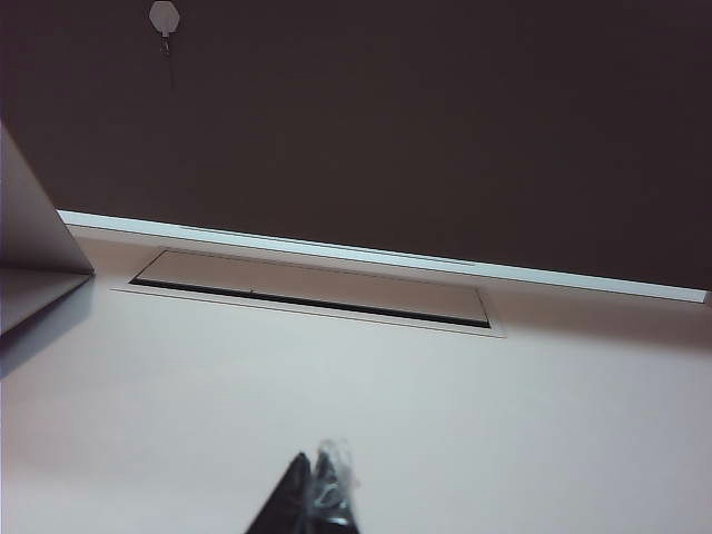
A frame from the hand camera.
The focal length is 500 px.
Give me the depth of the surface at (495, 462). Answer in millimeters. 348 millimeters.
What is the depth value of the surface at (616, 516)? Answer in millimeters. 318 millimeters.
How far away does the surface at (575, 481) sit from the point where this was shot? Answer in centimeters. 34.2 centimeters.
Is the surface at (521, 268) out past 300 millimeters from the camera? Yes.
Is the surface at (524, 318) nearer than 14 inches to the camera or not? No.
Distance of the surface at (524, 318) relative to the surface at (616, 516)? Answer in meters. 0.256 meters.
